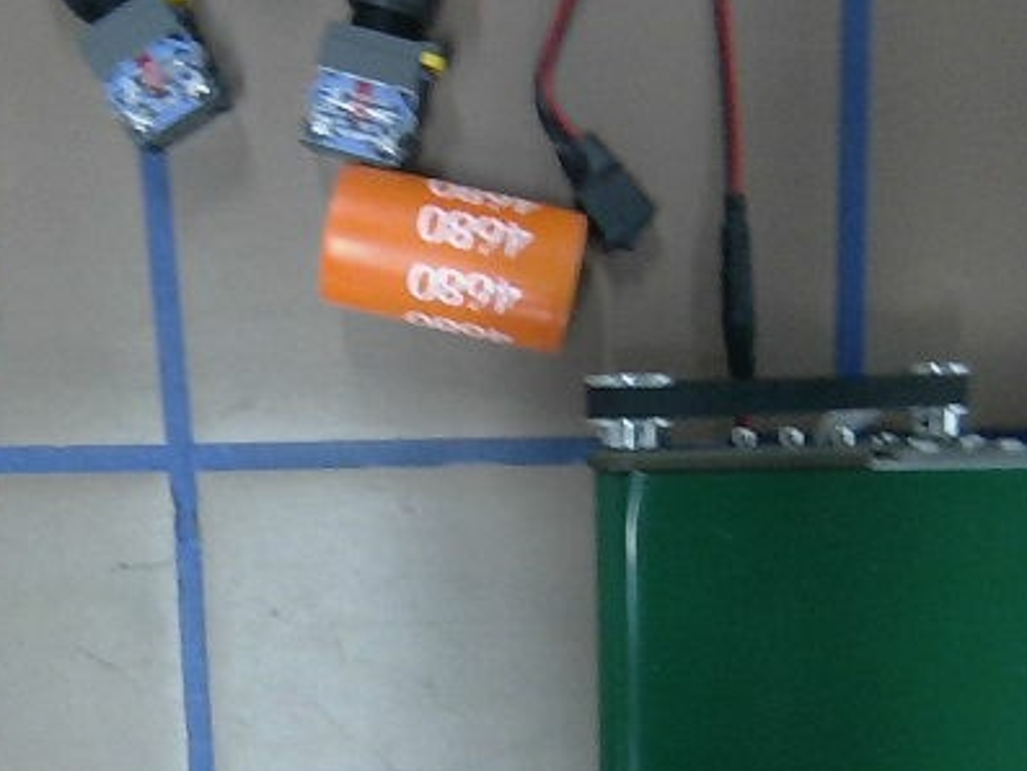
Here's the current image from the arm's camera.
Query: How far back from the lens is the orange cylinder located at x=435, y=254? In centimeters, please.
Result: approximately 37.5 cm
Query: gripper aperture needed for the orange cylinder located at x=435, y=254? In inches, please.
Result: approximately 1.7 in
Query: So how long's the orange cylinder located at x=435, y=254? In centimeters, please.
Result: approximately 8.0 cm
